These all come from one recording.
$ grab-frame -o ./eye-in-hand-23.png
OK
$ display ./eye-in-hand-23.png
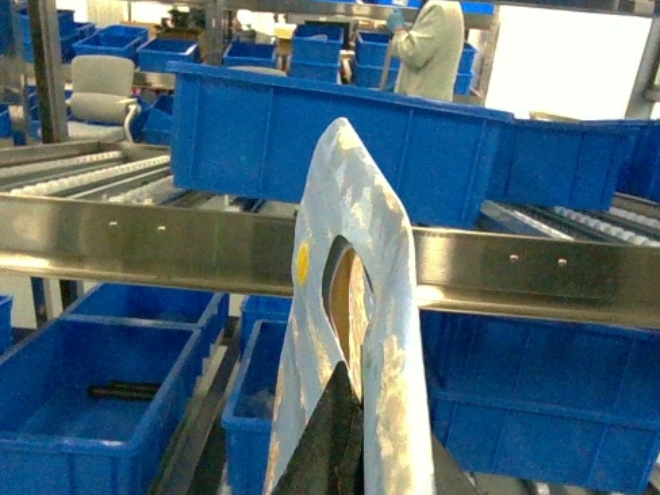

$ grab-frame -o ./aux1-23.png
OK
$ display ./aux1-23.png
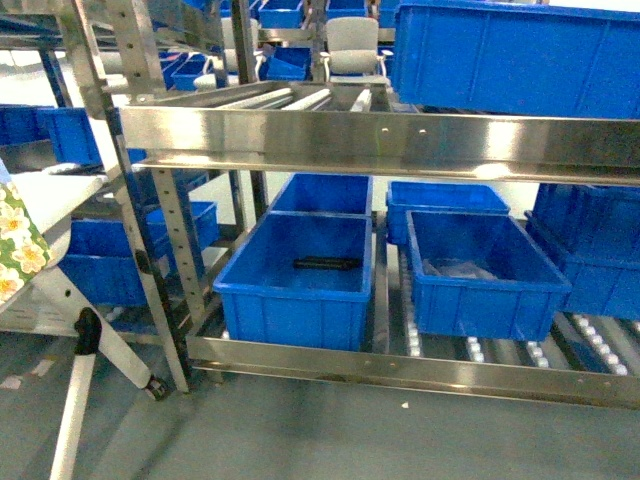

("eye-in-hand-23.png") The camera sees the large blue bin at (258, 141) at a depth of 73 cm.
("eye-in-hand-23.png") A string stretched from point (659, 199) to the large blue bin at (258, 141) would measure 91 cm.
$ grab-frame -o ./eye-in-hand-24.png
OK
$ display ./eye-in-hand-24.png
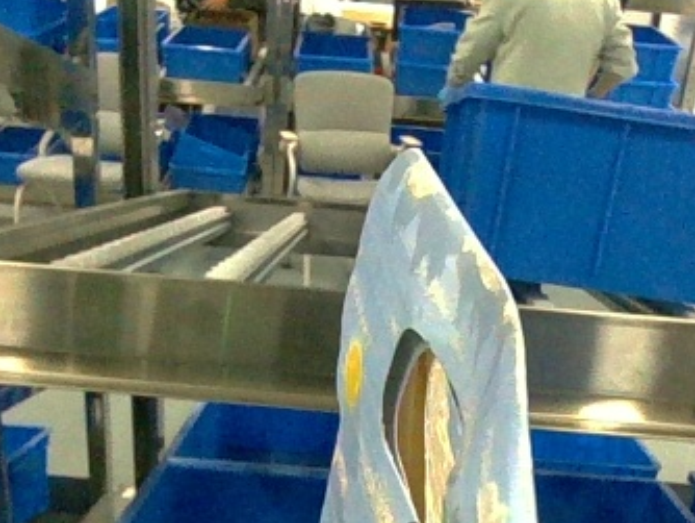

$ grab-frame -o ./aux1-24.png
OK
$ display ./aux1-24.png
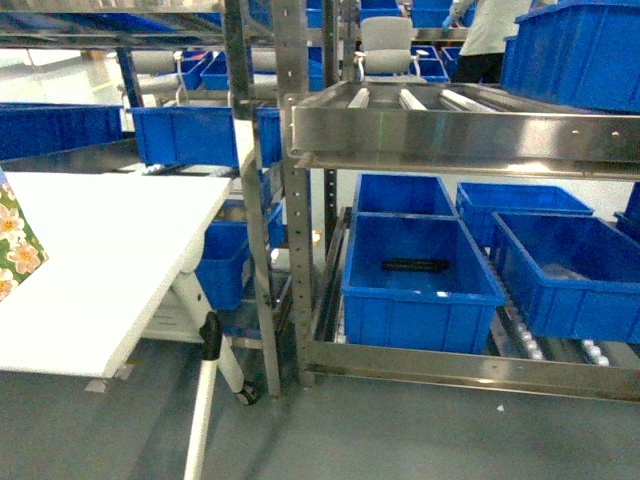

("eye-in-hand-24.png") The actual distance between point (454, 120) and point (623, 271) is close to 22 cm.
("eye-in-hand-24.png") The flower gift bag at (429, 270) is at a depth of 11 cm.
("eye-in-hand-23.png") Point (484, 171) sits 75 cm from the camera.
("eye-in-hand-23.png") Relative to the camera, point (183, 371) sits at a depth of 107 cm.
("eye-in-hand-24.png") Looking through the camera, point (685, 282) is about 78 cm away.
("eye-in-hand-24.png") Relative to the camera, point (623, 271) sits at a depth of 78 cm.
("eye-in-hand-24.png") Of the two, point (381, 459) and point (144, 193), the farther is point (144, 193).
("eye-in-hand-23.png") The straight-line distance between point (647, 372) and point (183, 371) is 86 cm.
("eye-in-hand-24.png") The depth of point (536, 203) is 77 cm.
